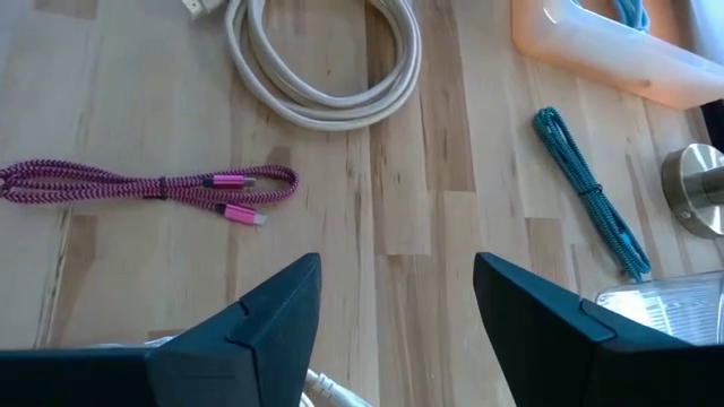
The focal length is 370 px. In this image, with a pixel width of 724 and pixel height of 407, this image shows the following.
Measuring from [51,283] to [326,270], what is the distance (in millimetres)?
152

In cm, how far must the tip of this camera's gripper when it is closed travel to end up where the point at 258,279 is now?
14.7

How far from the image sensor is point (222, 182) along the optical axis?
0.22 metres

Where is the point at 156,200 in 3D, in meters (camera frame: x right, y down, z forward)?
(-0.130, -0.003, 0.221)

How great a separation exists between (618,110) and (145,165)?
1.423 ft

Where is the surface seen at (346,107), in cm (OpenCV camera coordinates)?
(-1.7, -7.0, 26.1)

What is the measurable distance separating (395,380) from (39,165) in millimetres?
248

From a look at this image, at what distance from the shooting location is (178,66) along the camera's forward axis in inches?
9.68

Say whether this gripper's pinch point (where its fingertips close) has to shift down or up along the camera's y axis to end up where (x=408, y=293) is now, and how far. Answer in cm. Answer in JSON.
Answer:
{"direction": "down", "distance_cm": 4.4}

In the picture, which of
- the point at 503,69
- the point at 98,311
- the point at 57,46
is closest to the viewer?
the point at 98,311

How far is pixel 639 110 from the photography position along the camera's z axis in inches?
15.31

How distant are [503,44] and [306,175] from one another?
0.782 ft

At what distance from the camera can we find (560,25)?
30.3 cm

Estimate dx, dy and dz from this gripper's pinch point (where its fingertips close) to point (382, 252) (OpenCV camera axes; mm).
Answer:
(-2, 15, 150)

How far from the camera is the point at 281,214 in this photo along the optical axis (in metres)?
0.24

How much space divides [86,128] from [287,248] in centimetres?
14.2

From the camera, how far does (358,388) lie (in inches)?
9.15

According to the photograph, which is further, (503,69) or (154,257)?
(503,69)

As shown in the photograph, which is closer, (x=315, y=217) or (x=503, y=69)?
(x=315, y=217)

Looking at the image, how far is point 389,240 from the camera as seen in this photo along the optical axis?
26.3 cm

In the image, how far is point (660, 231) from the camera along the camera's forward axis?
353 millimetres

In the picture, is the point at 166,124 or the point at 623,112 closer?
the point at 166,124

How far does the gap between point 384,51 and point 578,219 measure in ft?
0.74

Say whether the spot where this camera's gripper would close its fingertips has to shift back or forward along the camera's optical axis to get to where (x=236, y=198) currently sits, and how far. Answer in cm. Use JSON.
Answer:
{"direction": "forward", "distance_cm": 11.8}

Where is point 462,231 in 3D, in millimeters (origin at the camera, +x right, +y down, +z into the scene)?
(71, 20, 283)

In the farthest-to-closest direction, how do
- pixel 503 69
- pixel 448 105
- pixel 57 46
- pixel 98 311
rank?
pixel 503 69, pixel 448 105, pixel 57 46, pixel 98 311

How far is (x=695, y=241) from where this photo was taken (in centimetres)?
36.5
